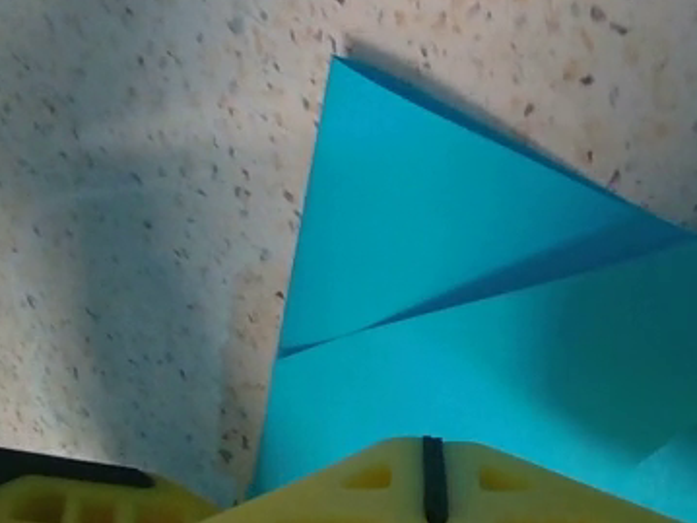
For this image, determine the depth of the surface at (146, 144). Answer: About 171 mm.
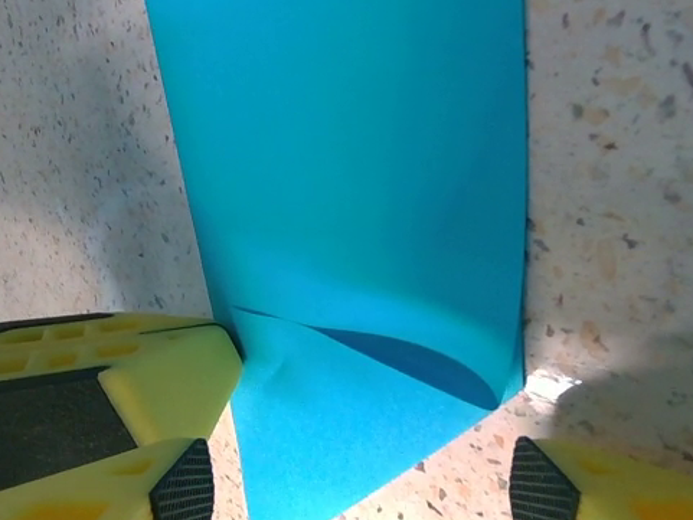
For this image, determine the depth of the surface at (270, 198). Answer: About 127 mm.
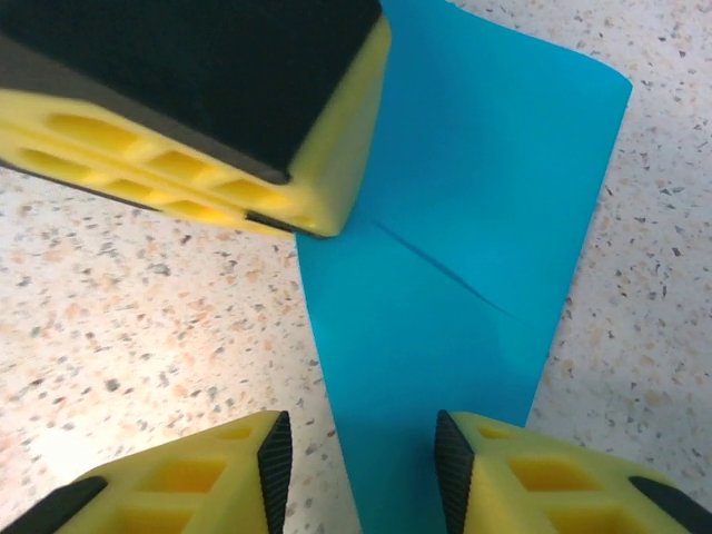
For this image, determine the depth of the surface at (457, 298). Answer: About 130 mm.
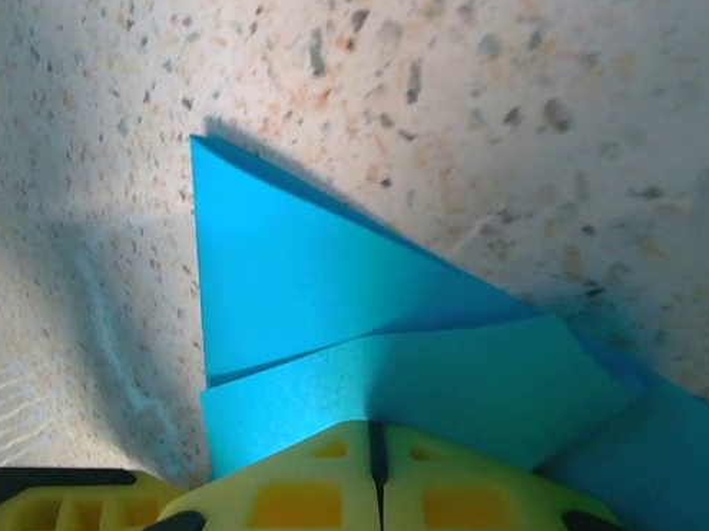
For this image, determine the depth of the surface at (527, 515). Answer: About 62 mm.
